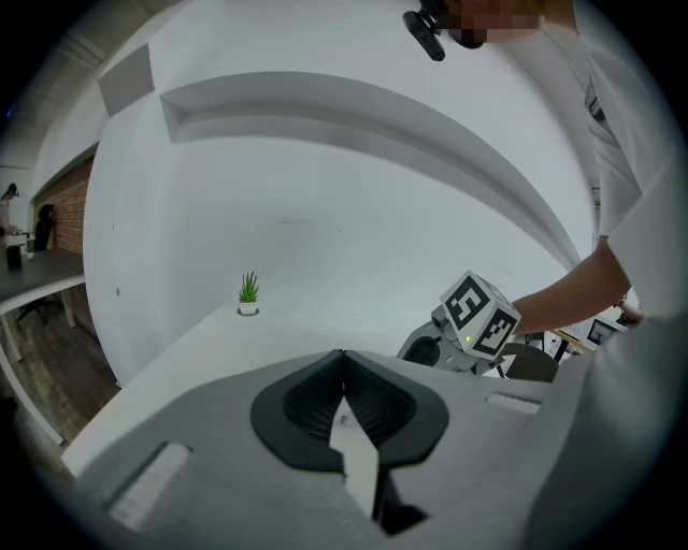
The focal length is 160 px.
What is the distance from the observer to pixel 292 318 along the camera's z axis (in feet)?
1.57

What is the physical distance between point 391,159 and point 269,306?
688 millimetres

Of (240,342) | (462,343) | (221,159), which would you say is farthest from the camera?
(221,159)

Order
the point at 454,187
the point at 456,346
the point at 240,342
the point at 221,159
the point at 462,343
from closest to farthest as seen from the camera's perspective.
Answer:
the point at 462,343 → the point at 456,346 → the point at 240,342 → the point at 221,159 → the point at 454,187

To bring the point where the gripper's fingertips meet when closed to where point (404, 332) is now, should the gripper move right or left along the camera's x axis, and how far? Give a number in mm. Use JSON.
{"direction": "right", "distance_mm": 201}

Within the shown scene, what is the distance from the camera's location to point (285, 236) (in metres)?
0.52

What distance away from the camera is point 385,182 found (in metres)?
0.53

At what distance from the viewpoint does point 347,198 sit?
1.713ft

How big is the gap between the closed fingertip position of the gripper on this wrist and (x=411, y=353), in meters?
0.18

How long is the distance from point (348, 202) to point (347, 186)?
57mm

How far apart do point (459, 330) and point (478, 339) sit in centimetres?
2.6

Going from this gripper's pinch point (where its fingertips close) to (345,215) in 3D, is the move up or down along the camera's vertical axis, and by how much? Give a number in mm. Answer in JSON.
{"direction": "up", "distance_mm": 249}

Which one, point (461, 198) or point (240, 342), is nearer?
point (240, 342)

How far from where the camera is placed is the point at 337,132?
0.47 metres

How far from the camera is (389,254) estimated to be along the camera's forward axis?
1.896 ft

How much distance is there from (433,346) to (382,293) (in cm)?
39.0

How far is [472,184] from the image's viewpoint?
1.877ft

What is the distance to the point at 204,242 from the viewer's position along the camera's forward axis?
18.88 inches

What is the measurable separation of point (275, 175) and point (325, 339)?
541mm

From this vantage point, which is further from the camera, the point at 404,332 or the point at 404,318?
the point at 404,318

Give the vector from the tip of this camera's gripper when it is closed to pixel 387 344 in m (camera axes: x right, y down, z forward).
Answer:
(0.117, 0.151, 0.320)

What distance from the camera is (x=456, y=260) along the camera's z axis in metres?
0.62

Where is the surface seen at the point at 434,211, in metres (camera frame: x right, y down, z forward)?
(0.362, -0.245, 0.572)

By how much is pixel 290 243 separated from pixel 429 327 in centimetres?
46.7

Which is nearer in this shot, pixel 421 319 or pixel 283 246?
pixel 283 246

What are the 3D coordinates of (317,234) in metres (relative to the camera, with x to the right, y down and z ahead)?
(-0.087, -0.128, 0.532)

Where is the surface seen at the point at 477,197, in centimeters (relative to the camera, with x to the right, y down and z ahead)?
(62.6, -35.4, 58.7)
